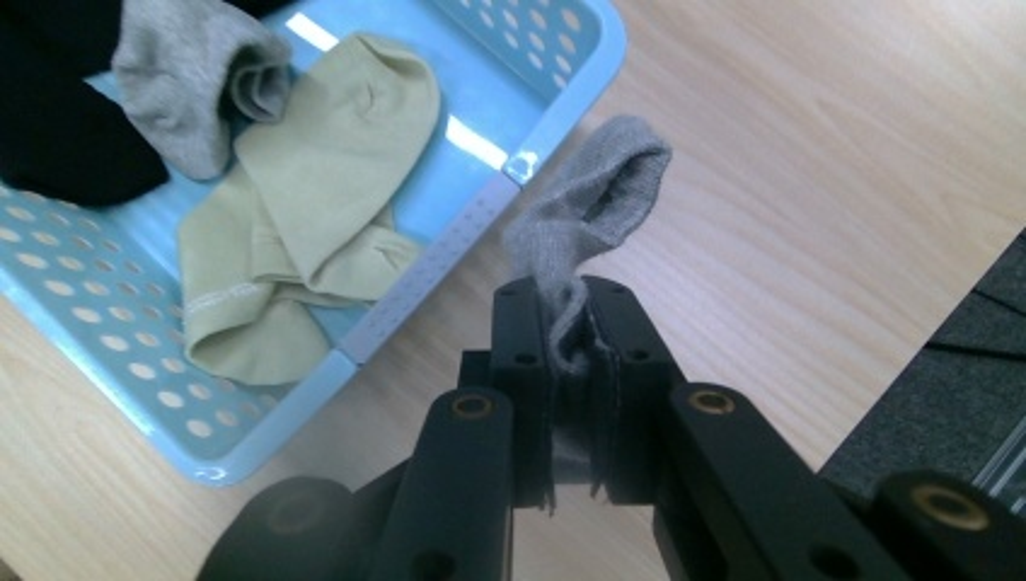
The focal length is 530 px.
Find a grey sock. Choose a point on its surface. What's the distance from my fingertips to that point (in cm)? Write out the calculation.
Where the fingertips would meet: pixel (553, 320), depth ≈ 11.2 cm
Grey sock: pixel (202, 61), depth ≈ 22.0 cm
Ahead = object depth − fingertip depth = 22.0 − 11.2 = 10.8 cm
Right of the fingertips ≈ -14.0 cm
Down from the fingertips ≈ -10.3 cm
Distance = √(ahead² + right² + down²) = √(10.8² + (-14.0)² + (-10.3)²) = 20.5 cm
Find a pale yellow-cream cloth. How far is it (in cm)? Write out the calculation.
Position in the image: (289, 240)
Opposite edges: (187, 347), (434, 84)
Span in the image = √((434 − 187)² + (347 − 84)²) = 361 px
True span ≈ 15.6 cm
Depth = focal length × true span / span in the image = 530 × 15.6 / 361 = 22.9 cm
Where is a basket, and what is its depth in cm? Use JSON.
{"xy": [526, 54], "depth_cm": 23.6}
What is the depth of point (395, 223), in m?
0.254
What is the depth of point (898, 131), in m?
0.248
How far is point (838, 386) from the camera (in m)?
0.244
